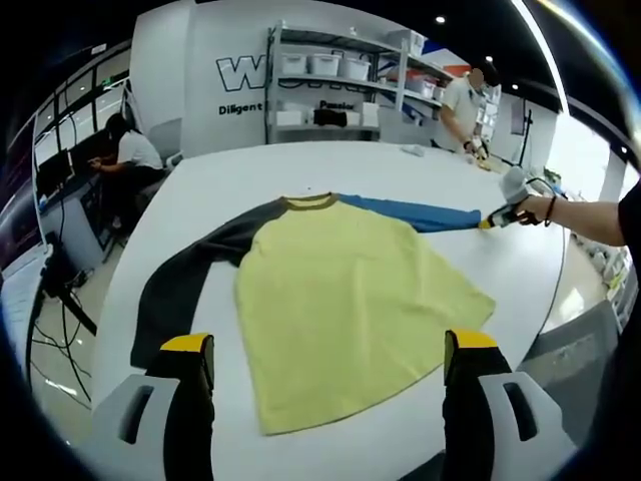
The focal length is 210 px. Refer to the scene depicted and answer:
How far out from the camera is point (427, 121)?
112.25 inches

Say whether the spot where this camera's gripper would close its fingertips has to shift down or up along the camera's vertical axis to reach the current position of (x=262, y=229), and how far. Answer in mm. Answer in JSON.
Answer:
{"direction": "up", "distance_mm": 70}

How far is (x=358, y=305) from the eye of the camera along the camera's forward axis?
267mm

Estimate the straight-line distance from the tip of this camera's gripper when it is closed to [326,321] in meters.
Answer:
0.130

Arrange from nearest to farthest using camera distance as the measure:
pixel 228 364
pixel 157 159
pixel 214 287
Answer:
pixel 228 364, pixel 214 287, pixel 157 159

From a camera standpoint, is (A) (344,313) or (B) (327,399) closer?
(B) (327,399)

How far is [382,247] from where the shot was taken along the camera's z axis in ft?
1.196

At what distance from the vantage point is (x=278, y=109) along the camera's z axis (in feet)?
6.250

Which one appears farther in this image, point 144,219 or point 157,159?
point 157,159

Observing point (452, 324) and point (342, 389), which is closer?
point (342, 389)

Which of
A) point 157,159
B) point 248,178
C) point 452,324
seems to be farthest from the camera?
point 157,159

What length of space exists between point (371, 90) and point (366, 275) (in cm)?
316.3

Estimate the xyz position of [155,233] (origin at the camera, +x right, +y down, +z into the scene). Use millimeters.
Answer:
(-377, -15, 363)

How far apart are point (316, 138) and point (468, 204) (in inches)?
90.42

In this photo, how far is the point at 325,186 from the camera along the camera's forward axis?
1.856 ft

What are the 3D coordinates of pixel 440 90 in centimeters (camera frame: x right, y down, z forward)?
(166.2, -217.0, 216.4)

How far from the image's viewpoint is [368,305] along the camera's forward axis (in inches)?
10.49

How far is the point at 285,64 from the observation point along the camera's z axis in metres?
1.498

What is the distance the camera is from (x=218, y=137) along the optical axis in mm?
2099

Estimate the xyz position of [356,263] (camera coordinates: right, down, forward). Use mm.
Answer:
(48, 34, 328)

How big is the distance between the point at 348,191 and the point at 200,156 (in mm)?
785

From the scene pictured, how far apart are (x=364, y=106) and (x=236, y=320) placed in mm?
2563

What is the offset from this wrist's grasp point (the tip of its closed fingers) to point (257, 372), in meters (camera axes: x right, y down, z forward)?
(-0.070, 0.090, 0.064)

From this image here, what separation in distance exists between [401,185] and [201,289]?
598mm

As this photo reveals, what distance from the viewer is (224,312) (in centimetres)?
24.7

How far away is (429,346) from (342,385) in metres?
0.119

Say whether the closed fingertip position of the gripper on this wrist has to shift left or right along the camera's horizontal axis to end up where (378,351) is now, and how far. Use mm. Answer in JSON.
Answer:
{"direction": "right", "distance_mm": 63}
